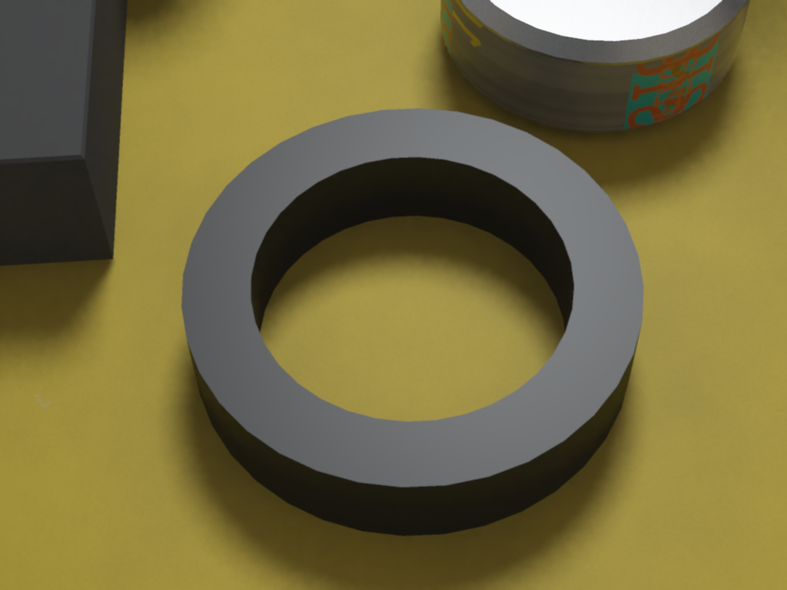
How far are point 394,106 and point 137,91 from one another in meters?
0.07

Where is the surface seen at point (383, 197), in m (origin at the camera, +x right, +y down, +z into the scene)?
(-0.002, -0.025, 0.382)

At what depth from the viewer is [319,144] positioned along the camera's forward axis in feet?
1.22

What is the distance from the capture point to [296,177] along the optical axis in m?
0.37

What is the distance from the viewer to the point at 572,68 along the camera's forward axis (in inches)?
15.00

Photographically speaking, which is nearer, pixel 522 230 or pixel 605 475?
pixel 605 475

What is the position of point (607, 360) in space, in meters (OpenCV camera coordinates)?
(0.048, 0.015, 0.335)

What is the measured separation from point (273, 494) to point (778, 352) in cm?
12.8

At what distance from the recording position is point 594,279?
1.141 feet

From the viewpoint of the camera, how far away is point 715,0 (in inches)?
15.13

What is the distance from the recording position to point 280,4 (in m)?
0.43

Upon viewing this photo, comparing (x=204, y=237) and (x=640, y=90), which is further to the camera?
(x=640, y=90)

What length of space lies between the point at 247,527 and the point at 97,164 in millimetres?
98

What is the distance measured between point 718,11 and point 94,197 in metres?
0.17

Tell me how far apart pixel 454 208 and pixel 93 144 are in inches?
3.66

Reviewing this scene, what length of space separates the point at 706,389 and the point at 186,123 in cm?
15.9

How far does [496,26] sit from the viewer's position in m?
0.39

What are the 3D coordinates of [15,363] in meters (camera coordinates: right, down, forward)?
(-0.093, 0.017, 0.365)

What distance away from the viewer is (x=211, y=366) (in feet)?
1.10

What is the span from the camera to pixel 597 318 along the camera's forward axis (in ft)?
1.12
